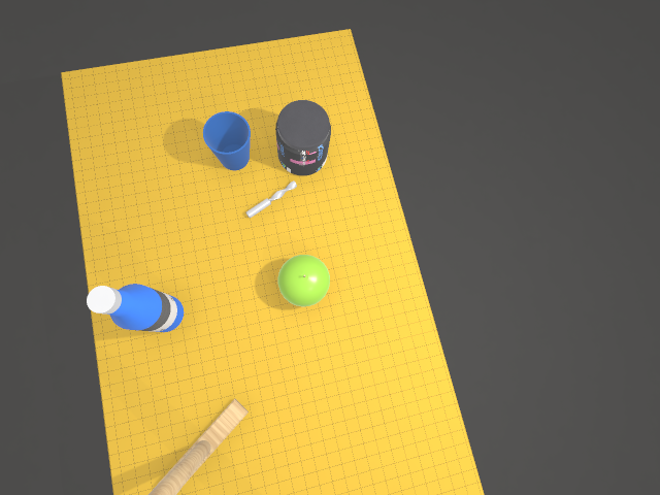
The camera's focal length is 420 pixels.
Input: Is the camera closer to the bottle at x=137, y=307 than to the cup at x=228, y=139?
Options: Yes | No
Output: Yes
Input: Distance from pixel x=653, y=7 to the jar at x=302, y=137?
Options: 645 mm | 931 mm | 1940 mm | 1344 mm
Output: 1940 mm
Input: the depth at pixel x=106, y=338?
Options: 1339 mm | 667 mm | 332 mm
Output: 667 mm
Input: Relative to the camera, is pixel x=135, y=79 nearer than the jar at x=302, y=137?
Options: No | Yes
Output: No
